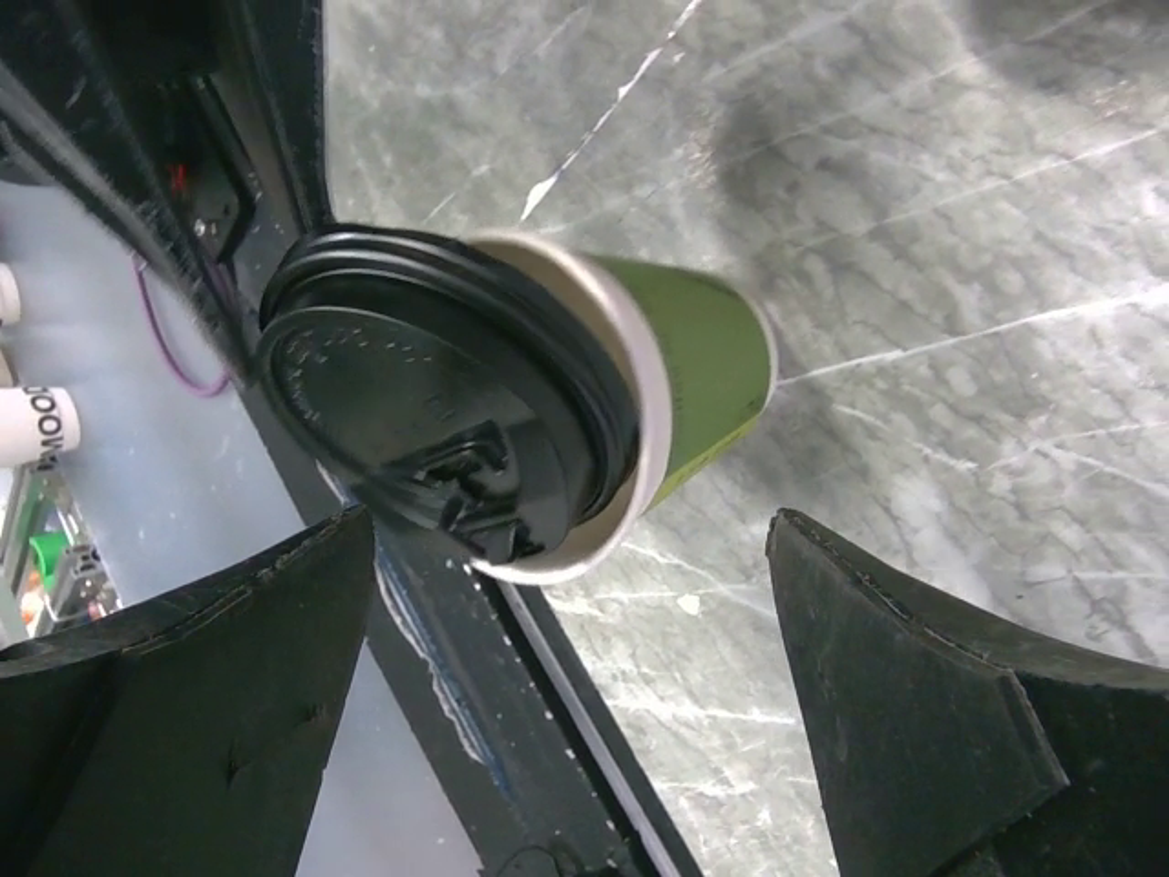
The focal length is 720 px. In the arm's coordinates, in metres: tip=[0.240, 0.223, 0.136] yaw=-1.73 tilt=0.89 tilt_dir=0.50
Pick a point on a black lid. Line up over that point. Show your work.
Black lid: at (424, 366)
Going straight down, the gripper lands at: (572, 523)
Error right in the image ≈ -0.019 m
Error up in the image ≈ 0.033 m
Image right, in the arm's axes = (cos(yaw), sin(yaw)) = (cos(-1.73), sin(-1.73)) = (-0.159, -0.987)
Image up, in the arm's axes = (-sin(yaw), cos(yaw)) = (0.987, -0.159)
Move = error right × image right + error up × image up = -0.019 × (-0.159, -0.987) + 0.033 × (0.987, -0.159) = (0.036, 0.014) m
Target = tip + move = (0.240, 0.223) + (0.036, 0.014) = (0.276, 0.237) m
Distance to move = √(0.036² + 0.014²) = 0.039 m
Lined up before the move (within 0.02 m)? 0.039 ≥ 0.02, so no
